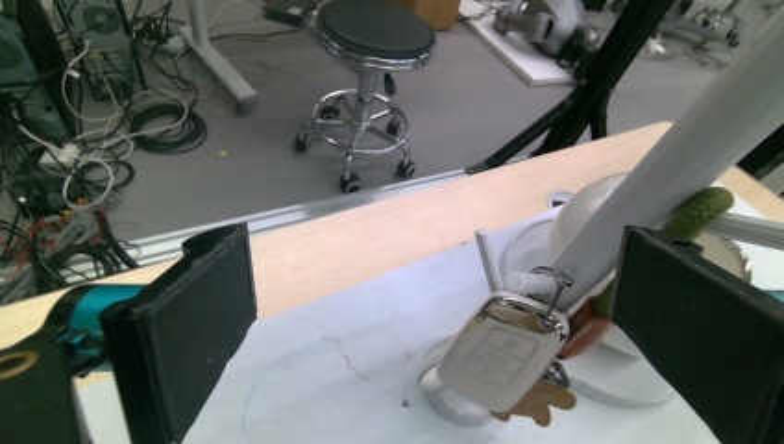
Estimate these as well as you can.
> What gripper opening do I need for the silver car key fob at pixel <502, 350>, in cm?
3.9 centimeters, roughly.
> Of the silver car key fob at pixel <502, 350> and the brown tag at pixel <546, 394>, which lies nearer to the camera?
Going with the silver car key fob.
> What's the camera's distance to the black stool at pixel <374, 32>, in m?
Around 1.014 meters.
